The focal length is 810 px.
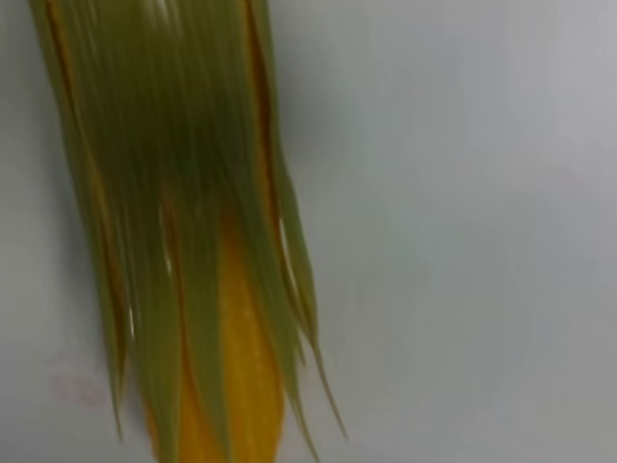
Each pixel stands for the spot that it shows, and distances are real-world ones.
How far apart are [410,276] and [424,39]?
2.51 inches

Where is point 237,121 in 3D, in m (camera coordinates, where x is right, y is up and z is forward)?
(-0.014, 0.022, 0.161)

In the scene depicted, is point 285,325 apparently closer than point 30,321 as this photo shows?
Yes

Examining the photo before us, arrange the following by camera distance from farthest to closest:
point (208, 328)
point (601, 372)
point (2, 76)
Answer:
point (601, 372) → point (2, 76) → point (208, 328)

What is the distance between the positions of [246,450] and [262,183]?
0.064 meters

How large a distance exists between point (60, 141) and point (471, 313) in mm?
120

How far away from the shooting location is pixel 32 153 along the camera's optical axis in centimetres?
20.7

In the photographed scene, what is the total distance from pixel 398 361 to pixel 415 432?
0.025m

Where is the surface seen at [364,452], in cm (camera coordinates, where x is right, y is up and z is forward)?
(1.7, -6.7, 24.6)

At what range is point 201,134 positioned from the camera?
159mm

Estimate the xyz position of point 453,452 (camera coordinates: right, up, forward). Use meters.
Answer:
(0.044, -0.067, 0.247)

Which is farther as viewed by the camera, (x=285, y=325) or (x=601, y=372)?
(x=601, y=372)

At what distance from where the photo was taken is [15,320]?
0.224 m

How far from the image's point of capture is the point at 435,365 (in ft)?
0.772

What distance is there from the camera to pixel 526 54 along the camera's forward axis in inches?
7.97

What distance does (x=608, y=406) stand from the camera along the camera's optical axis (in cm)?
24.3

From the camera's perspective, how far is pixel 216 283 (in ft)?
0.553

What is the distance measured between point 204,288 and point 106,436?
3.70 inches

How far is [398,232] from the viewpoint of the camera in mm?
219

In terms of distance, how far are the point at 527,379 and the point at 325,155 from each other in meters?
0.091

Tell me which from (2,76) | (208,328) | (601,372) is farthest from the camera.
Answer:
(601,372)

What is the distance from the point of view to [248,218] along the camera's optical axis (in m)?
0.166

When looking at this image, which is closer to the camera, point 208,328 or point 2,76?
point 208,328
